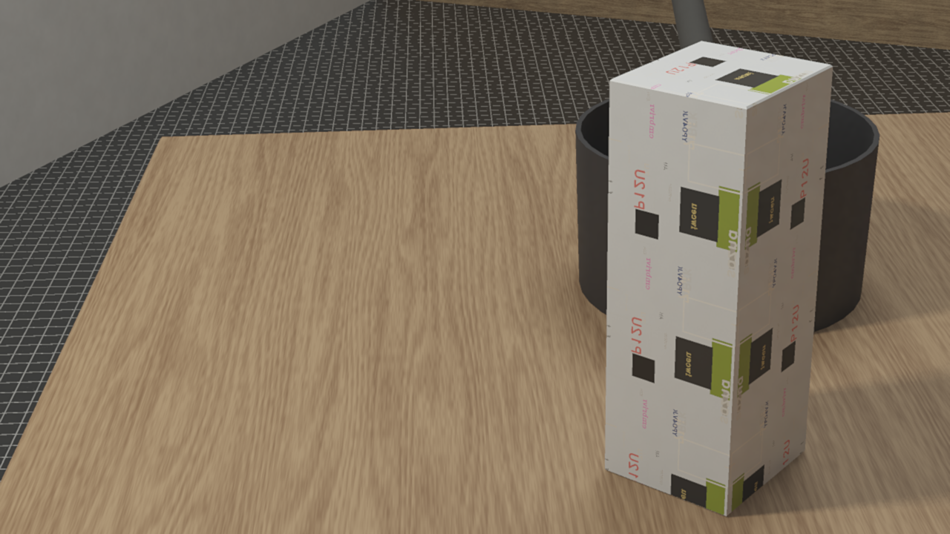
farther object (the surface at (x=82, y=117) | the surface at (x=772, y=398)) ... the surface at (x=82, y=117)
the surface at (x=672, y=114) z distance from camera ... 64.2 cm
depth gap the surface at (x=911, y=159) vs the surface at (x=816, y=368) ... 28.5 cm
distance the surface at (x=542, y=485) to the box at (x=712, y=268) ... 13.9 cm
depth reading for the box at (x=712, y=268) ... 65.5 cm
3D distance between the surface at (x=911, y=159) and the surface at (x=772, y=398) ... 46.1 cm
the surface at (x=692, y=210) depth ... 65.2 cm
